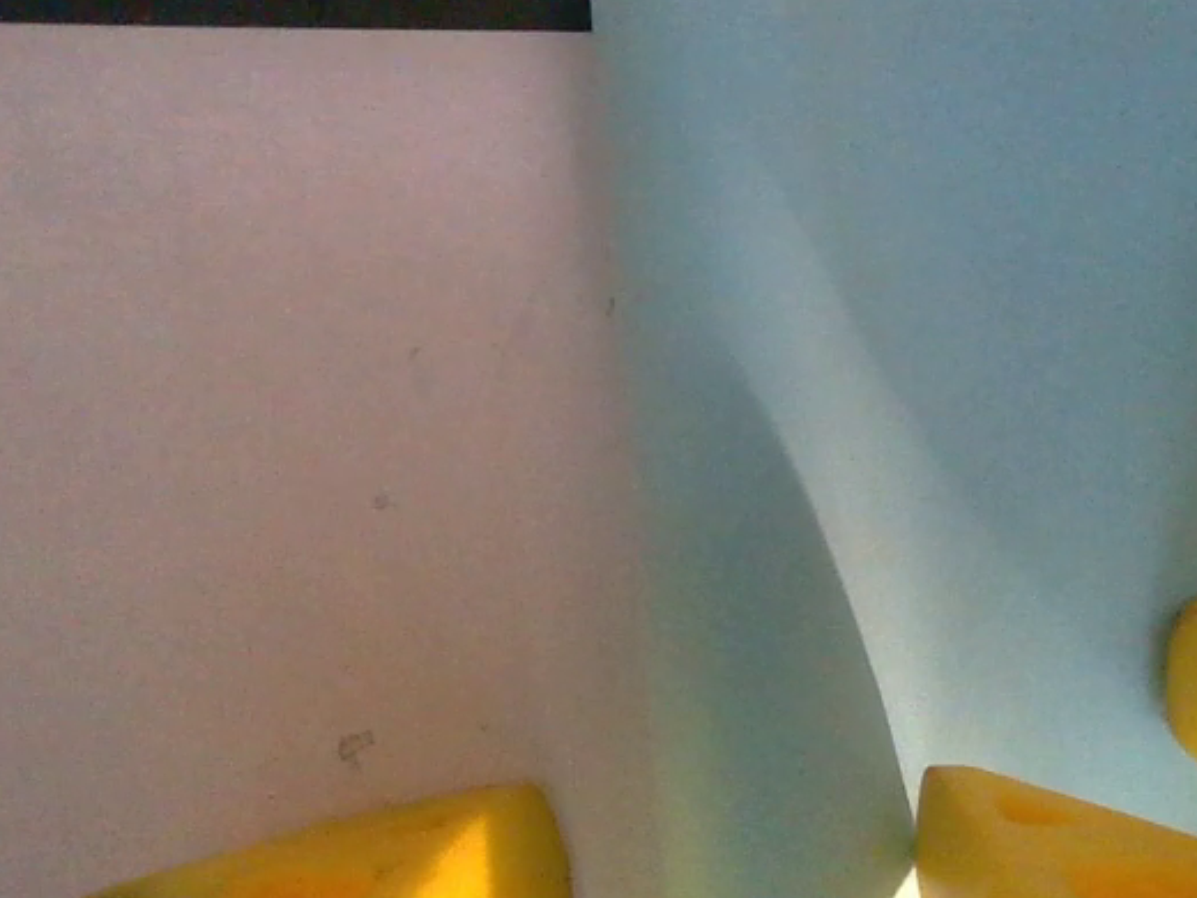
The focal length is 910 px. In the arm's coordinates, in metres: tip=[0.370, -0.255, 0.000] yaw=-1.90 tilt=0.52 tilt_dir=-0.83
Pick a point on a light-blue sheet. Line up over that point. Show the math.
Light-blue sheet: pixel (970, 206)
Spot straight below the gripper: (716, 809)
Gap right in the picture ≈ 0.024 m
Gap up in the picture ≈ 0.062 m
Picture right, in the arm's axes = (cos(yaw), sin(yaw)) = (cos(-1.90), sin(-1.90)) = (-0.323, -0.946)
Picture up, in the arm's axes = (-sin(yaw), cos(yaw)) = (0.946, -0.323)
Move = gap right * picture right + gap up * picture up = 0.024 * (-0.323, -0.946) + 0.062 * (0.946, -0.323) = (0.051, -0.043) m
New position = tip + move = (0.370, -0.255) + (0.051, -0.043) = (0.421, -0.298) m
Length of the move = sqrt(0.051^2 + (-0.043)^2) = 0.067 m
Already lined up (within 0.02 m)? 0.067 >= 0.02, so no
